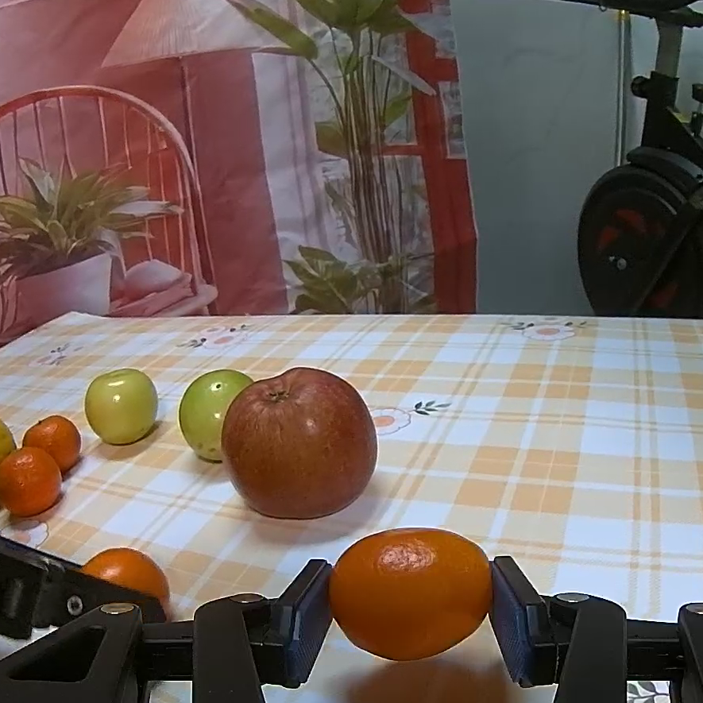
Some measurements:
d(the exercise bike at pixel (674, 241), the mandarin at pixel (408, 592)) ... 47.7 in
the red apple grip opening ... 2.5 in
the red apple distance to camera ... 8.9 in
deeper of the exercise bike and the mandarin at pixel (408, 592) ... the exercise bike
